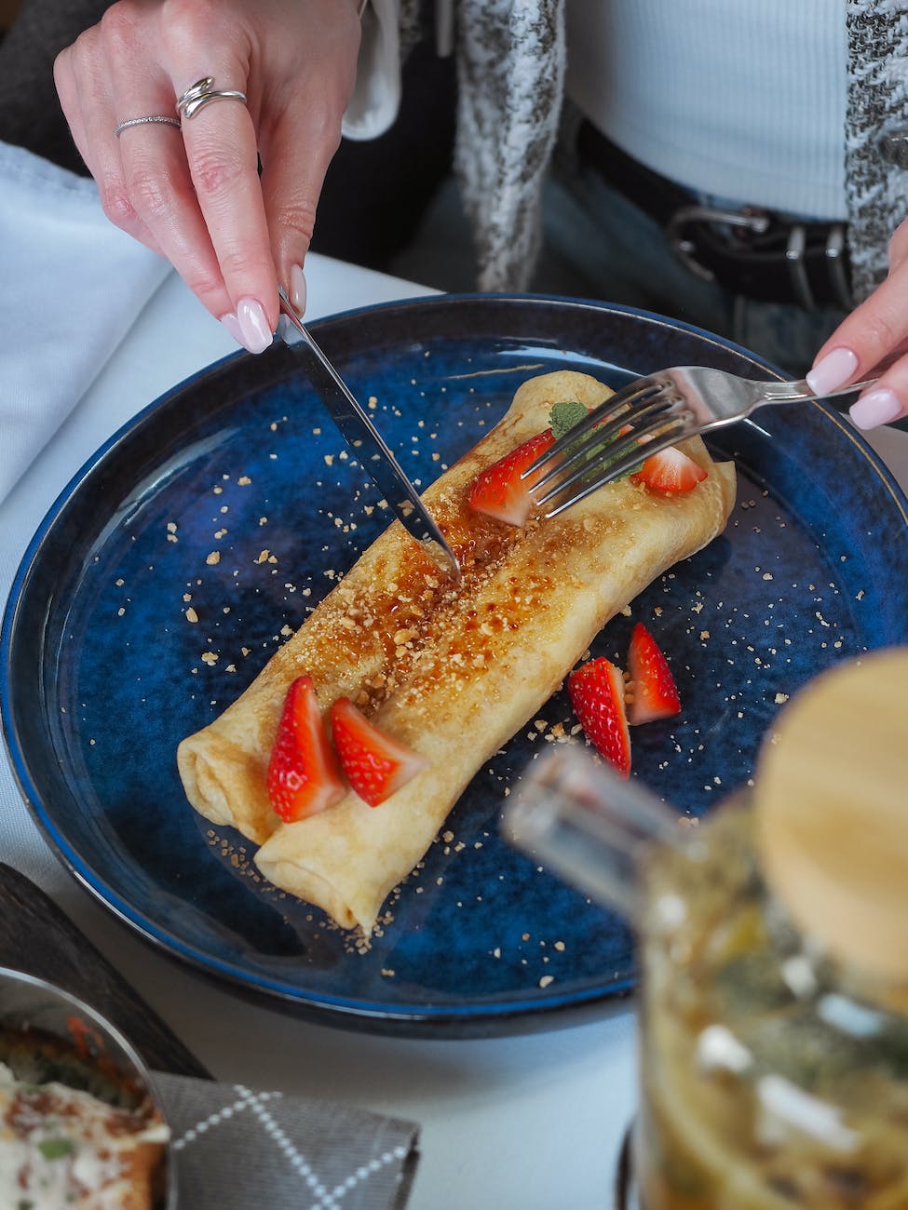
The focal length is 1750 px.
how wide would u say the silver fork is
Probably around 2.1 cm.

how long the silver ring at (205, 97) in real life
It's 1.9 cm long.

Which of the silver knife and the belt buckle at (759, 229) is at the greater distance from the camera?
The belt buckle is the farther one.

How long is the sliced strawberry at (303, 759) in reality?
3.7 cm, roughly.

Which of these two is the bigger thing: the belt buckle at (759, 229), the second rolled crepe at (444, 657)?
The second rolled crepe is bigger.

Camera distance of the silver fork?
Depth: 48.5 cm.

